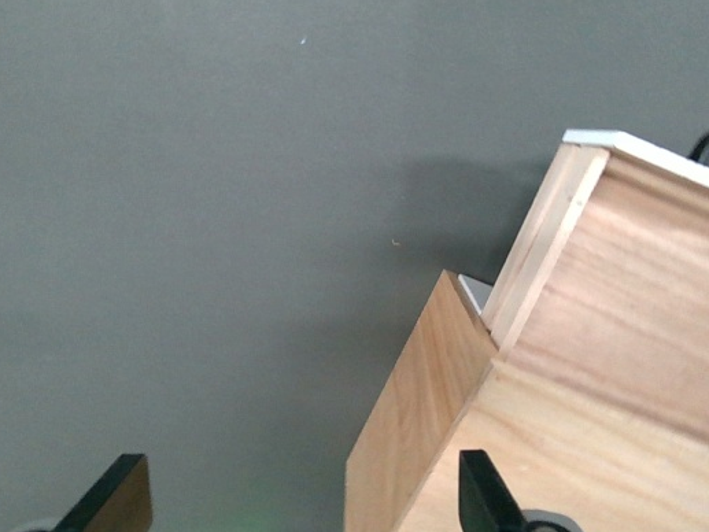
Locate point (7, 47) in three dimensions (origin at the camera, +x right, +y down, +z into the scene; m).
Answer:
(-0.319, -0.201, 0.483)

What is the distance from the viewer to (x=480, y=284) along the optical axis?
0.530 metres

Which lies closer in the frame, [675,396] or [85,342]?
[675,396]

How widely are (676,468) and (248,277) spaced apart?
39.9 centimetres

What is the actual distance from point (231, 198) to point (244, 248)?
0.173ft

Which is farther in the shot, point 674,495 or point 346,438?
point 346,438

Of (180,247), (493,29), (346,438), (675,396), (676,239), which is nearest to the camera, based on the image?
(676,239)

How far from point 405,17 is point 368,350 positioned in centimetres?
32.6

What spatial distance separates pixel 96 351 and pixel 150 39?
331mm

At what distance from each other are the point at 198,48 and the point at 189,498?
1.677 feet

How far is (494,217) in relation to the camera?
1.733ft

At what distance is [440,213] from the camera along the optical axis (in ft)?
1.730

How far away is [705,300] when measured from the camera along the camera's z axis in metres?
0.408

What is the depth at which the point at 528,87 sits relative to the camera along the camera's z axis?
0.492m

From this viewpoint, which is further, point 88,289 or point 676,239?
point 88,289

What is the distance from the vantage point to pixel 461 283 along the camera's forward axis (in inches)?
20.32

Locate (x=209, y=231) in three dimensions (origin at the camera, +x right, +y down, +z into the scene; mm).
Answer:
(-147, -35, 534)

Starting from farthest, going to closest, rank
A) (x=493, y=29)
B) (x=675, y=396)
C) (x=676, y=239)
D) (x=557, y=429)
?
(x=493, y=29) > (x=675, y=396) > (x=676, y=239) > (x=557, y=429)

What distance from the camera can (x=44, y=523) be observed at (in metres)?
0.651

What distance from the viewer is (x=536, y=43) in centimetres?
48.1

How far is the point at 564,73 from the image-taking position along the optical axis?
488 mm

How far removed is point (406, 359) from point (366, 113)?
9.65 inches

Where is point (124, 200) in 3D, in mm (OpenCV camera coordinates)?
(-230, -65, 525)
